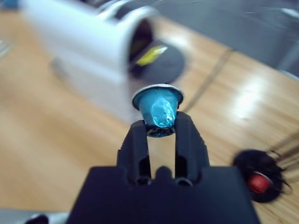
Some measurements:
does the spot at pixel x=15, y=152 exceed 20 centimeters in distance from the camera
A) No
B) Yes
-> B
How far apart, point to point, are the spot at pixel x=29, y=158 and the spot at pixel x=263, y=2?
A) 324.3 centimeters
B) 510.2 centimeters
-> A
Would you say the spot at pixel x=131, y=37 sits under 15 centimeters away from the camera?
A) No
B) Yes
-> A
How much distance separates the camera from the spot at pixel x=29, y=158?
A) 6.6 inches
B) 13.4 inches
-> B
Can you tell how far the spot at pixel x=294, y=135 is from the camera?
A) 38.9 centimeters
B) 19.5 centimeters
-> A
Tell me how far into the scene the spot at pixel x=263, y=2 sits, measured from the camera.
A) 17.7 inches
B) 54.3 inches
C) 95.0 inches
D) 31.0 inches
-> C
